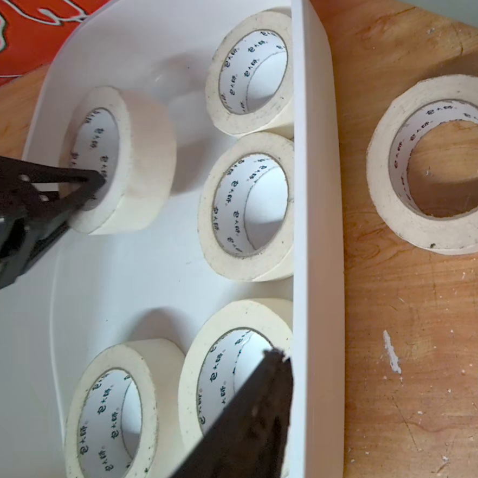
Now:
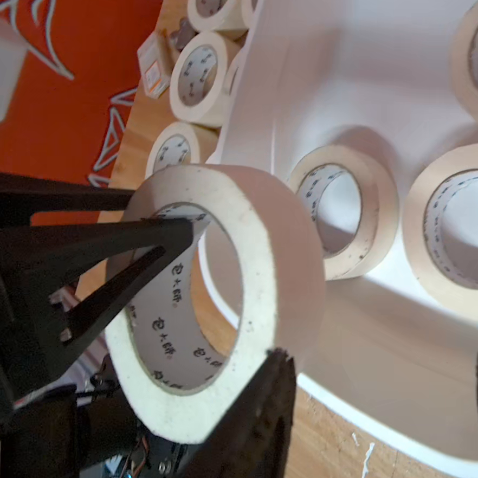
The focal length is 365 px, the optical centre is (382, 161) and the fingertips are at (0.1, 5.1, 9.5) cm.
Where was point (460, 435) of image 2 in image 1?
out of view
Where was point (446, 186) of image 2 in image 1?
[211, 355]
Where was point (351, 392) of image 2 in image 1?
out of view
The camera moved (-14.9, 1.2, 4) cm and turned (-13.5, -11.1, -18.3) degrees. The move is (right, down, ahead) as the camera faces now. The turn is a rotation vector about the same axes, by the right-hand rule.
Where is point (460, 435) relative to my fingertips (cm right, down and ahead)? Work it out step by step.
Same point in image 1: out of view, so can't triangulate
Depth by eye ≈ 21.2 cm
Right of the camera ≈ 4.6 cm
Down from the camera ≈ 14.9 cm
Offset = (right, down, depth) - fingertips = (4.6, 14.9, 21.2) - (0.1, 5.1, 9.5) = (4.5, 9.8, 11.7) cm
Between the fingers? no
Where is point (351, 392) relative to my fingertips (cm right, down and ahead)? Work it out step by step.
Same point in image 1: out of view, so can't triangulate
Depth by eye ≈ 24.5 cm
Right of the camera ≈ -2.1 cm
Down from the camera ≈ 14.5 cm
Offset = (right, down, depth) - fingertips = (-2.1, 14.5, 24.5) - (0.1, 5.1, 9.5) = (-2.2, 9.4, 15.0) cm
Between the fingers? no
